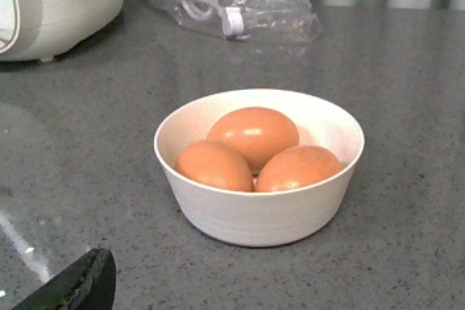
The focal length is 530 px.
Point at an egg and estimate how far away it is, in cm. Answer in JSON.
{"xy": [303, 165], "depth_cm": 27.9}
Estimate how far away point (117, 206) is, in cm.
31.7
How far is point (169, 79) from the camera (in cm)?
48.4
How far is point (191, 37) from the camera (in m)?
0.584
